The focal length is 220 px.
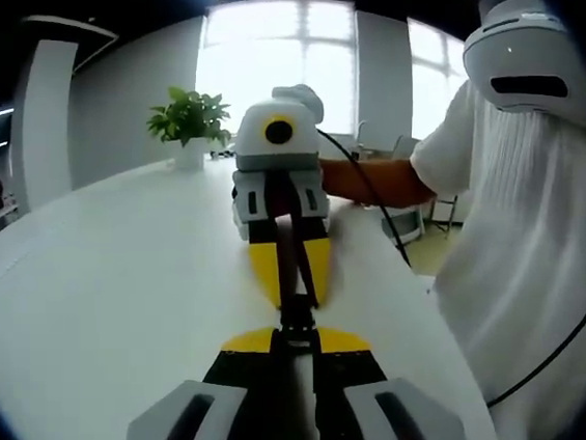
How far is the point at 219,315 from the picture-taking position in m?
0.134

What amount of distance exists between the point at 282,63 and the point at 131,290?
100.22 inches

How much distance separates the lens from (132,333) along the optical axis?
10.1cm

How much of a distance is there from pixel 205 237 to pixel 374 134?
227.2 cm

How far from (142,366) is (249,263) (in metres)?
0.134

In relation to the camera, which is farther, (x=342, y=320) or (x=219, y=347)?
(x=342, y=320)

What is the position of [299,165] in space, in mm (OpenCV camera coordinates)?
(6, -50, 197)

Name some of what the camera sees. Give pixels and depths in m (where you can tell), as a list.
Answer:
- white shirt [528, 278]
- potted plant [191, 122]: 0.752 m
- white worktop [103, 278]: 0.140 m
- black cable [381, 205]
- buckle [298, 314]: 0.134 m

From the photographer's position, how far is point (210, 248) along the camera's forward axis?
21.8 cm

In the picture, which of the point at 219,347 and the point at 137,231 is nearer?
the point at 219,347

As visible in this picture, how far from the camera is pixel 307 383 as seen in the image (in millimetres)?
92

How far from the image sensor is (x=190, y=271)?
0.177 meters

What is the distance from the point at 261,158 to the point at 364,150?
6.926ft

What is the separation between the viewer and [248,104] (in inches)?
83.93

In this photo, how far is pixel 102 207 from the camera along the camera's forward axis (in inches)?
13.60

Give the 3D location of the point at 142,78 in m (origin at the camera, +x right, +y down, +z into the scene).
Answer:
(-1.874, -1.808, 1.836)

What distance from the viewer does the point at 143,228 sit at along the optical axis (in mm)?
245

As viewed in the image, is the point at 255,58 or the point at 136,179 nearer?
the point at 136,179
